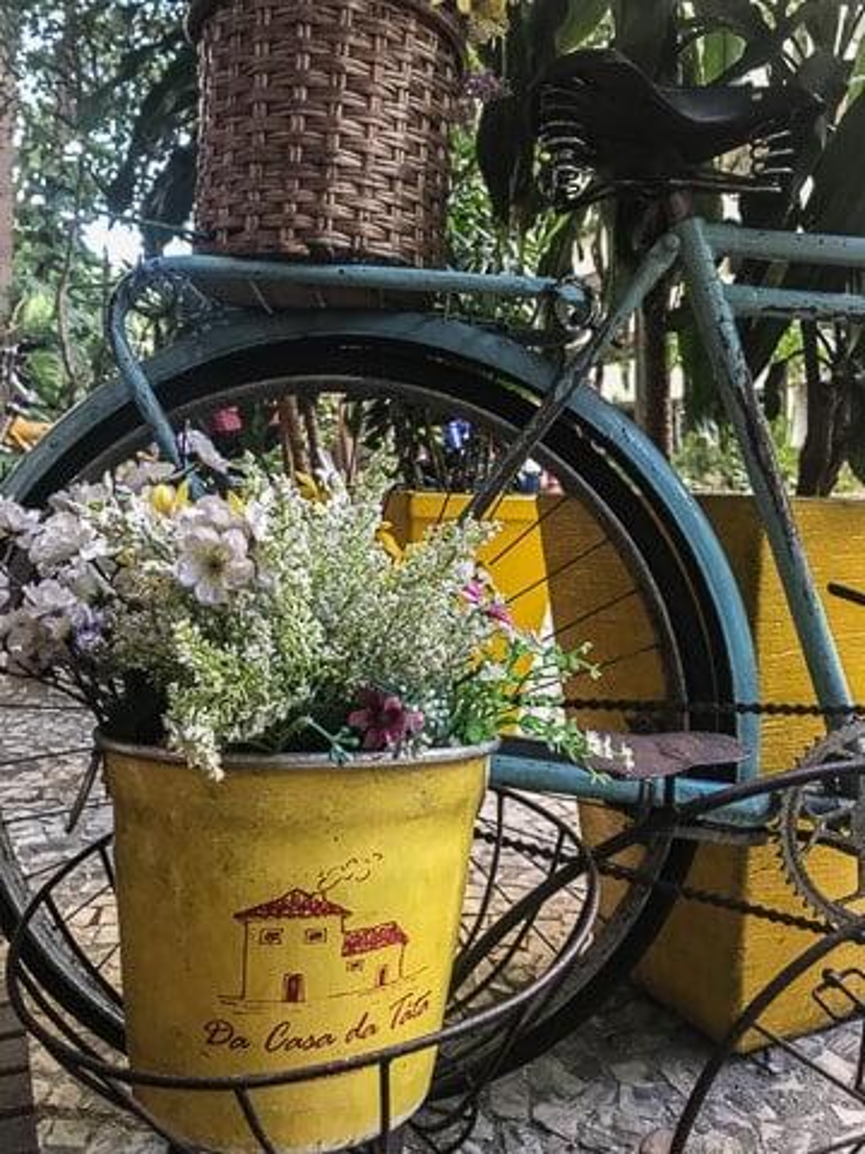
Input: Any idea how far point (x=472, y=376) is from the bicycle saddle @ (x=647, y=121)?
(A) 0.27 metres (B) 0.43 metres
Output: A
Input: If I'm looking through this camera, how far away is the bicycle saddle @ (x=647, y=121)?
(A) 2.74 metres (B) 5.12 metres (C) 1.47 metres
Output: C
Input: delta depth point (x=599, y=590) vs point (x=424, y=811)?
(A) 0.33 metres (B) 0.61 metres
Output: B
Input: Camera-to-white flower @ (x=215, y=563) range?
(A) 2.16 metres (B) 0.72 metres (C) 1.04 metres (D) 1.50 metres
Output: C
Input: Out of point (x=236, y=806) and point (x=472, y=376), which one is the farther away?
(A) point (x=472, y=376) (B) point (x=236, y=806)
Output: A
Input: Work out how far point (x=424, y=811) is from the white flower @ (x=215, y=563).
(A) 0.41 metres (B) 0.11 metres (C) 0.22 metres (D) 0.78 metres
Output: C
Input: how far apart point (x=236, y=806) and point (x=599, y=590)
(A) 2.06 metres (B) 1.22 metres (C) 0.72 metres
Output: C
